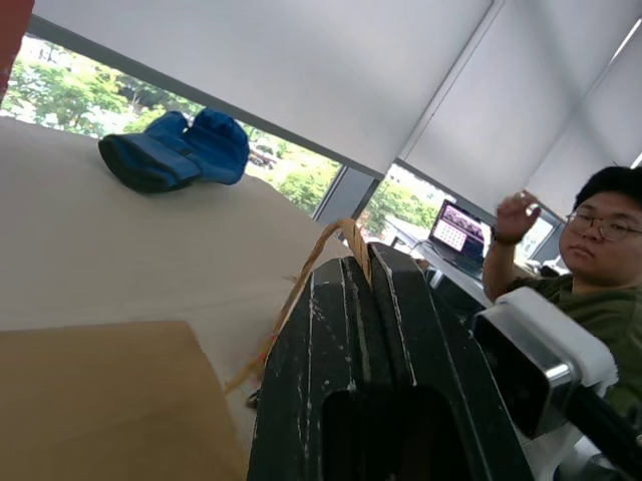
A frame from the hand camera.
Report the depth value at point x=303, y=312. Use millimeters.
69 mm
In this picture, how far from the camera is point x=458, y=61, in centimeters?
139.7 cm
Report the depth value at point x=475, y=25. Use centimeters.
135.9 cm
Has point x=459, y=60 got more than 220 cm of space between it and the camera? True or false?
False
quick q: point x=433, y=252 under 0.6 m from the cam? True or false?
False
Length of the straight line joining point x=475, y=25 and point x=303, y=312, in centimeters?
158.9 cm
